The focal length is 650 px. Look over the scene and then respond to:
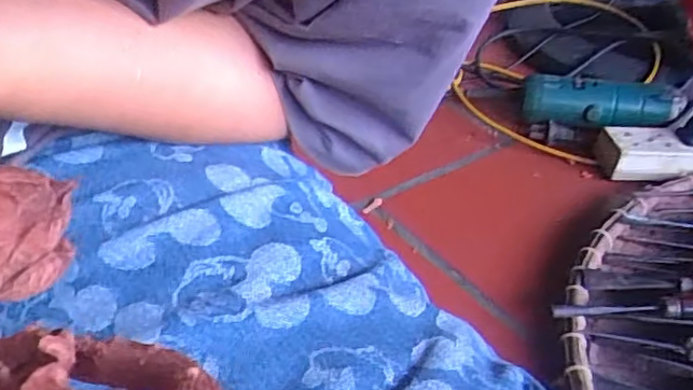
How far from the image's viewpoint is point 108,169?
290mm

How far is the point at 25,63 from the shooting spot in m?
0.20

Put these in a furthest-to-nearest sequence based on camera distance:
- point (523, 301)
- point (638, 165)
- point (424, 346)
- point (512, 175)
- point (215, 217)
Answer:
point (512, 175) > point (638, 165) > point (523, 301) > point (215, 217) > point (424, 346)

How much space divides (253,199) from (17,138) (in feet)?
0.35

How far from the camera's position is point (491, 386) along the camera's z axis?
24.2 centimetres

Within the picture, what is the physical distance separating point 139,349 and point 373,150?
0.22m

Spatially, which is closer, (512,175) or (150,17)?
(150,17)

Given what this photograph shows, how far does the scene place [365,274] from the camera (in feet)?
0.89

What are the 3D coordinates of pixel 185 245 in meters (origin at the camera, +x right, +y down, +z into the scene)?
(-0.066, 0.021, 0.266)

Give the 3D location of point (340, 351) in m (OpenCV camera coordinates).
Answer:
(-0.002, 0.059, 0.242)

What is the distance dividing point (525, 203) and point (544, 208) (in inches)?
0.83

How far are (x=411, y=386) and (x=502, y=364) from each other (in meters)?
0.06

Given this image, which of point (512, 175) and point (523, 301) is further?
point (512, 175)

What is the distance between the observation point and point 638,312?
426 mm

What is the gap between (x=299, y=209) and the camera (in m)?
0.29

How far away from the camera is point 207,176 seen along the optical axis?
292 mm

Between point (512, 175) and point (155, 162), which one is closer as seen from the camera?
point (155, 162)

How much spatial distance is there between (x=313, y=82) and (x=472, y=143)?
0.38 meters

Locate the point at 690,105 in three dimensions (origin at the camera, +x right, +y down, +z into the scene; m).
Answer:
(0.313, -0.082, 0.601)

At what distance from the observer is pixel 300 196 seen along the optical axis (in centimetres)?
30.3

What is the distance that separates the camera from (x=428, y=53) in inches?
10.80

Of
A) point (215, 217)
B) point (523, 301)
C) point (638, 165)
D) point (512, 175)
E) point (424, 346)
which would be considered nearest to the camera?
point (424, 346)

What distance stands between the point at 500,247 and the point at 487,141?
0.13 metres
